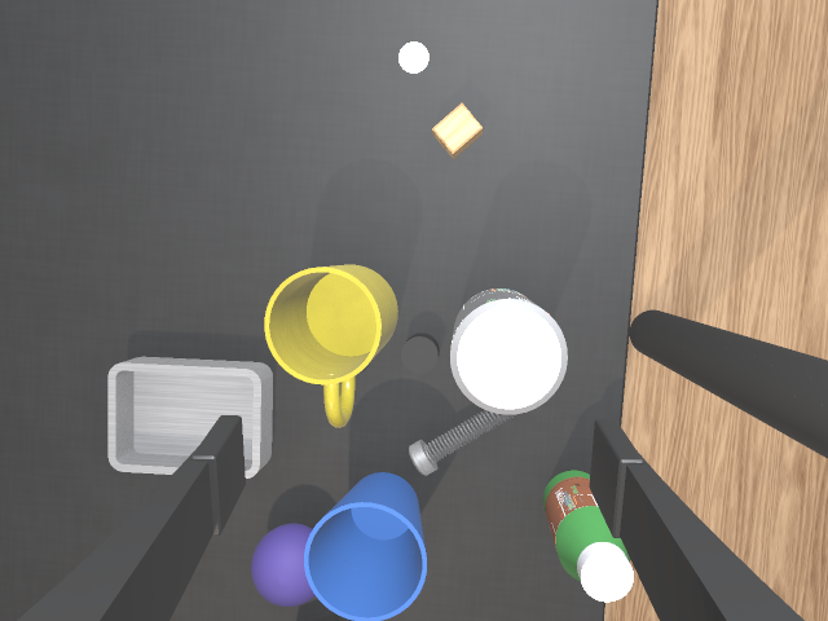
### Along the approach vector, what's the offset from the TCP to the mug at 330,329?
31.7 cm

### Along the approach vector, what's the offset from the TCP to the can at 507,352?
19.3 cm

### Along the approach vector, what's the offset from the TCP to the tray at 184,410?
31.4 cm

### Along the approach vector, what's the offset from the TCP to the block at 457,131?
31.0 cm

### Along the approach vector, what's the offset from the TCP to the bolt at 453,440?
28.3 cm

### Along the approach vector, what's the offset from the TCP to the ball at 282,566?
24.1 cm

